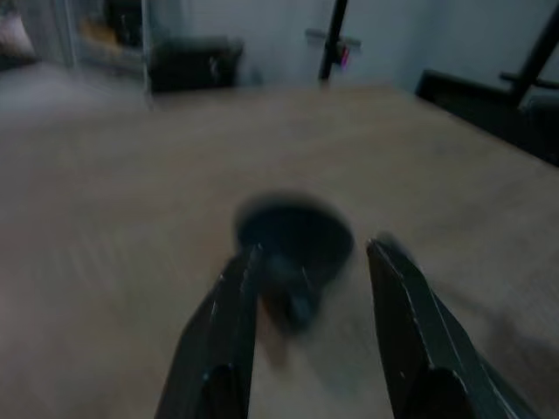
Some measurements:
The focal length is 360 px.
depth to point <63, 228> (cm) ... 29
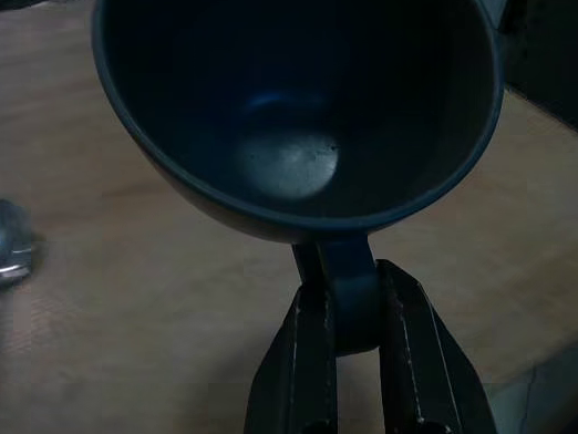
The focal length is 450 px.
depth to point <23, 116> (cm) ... 37
